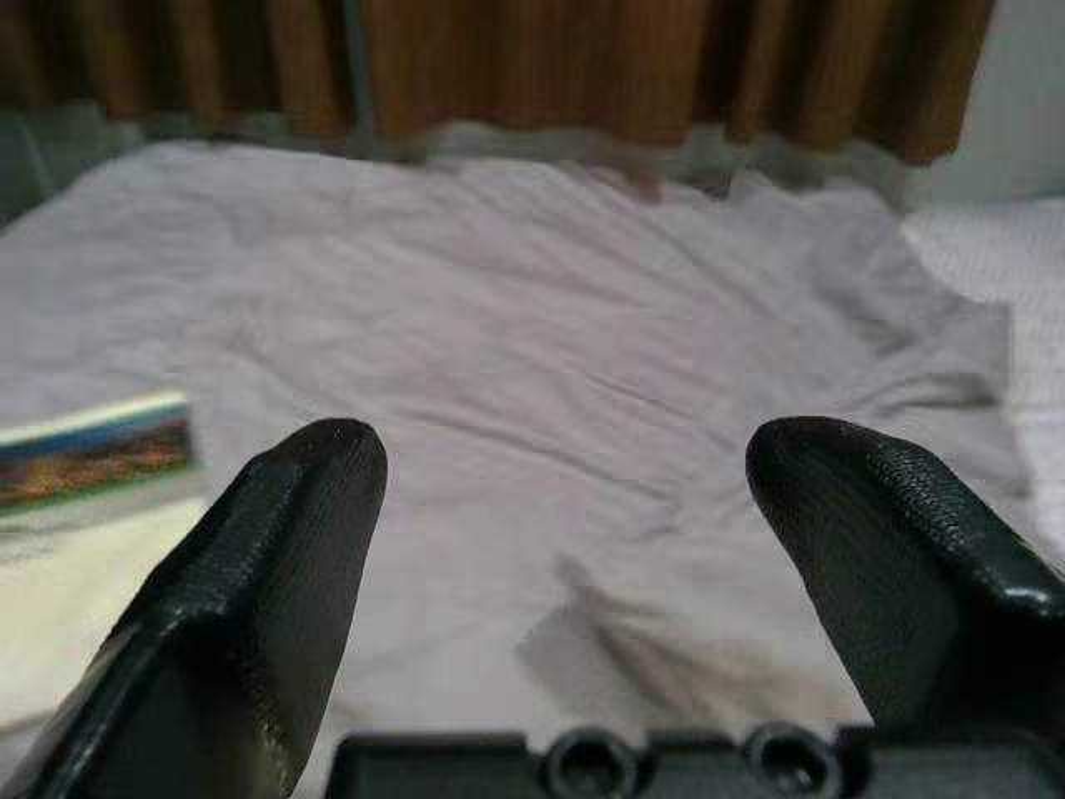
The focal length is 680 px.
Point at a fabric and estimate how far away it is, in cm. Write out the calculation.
Location: (826, 74)
Endpoints: (375, 81), (969, 81)
Apparent size = 969 - 375 = 594 px
Real size ~ 87.0 cm
Distance from the camera = focal length * real size / apparent size = 680 * 87.0 / 594 = 99.6 cm
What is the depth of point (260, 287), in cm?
77.2
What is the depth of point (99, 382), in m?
0.603
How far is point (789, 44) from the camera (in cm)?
101.6
